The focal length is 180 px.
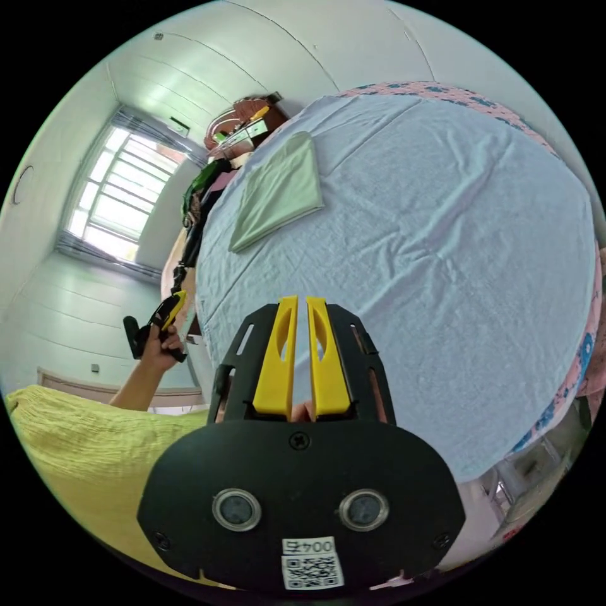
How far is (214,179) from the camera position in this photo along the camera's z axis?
4.073ft

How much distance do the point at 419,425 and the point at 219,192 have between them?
6.131ft

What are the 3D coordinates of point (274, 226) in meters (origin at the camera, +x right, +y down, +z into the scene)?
(-0.073, -0.192, 0.389)

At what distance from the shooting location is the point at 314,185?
0.339m

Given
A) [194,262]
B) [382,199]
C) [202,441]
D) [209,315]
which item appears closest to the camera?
[202,441]

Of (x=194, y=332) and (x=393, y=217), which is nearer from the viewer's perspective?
(x=393, y=217)

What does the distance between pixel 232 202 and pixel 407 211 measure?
65.2 cm

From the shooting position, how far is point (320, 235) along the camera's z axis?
31.7cm

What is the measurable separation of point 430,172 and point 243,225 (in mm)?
475

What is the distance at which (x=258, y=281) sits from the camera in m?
0.389

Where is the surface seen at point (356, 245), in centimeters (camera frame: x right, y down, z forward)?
(8.4, -10.1, 27.0)

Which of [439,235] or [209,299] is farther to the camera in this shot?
[209,299]

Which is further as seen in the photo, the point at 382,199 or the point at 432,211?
the point at 382,199

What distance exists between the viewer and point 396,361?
20.1 cm

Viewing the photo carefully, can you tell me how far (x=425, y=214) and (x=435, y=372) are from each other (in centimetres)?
22.6

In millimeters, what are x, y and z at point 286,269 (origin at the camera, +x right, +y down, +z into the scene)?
(-38, -75, 347)

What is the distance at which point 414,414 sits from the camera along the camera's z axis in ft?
0.560

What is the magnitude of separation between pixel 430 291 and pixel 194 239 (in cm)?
188.7

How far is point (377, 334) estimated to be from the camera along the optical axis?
0.223 m

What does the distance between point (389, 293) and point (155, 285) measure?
159.07 inches

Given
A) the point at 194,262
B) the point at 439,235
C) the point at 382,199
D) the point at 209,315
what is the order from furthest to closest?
the point at 194,262, the point at 209,315, the point at 382,199, the point at 439,235

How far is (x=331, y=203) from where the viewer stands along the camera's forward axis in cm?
31.9

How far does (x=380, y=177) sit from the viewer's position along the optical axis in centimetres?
26.8
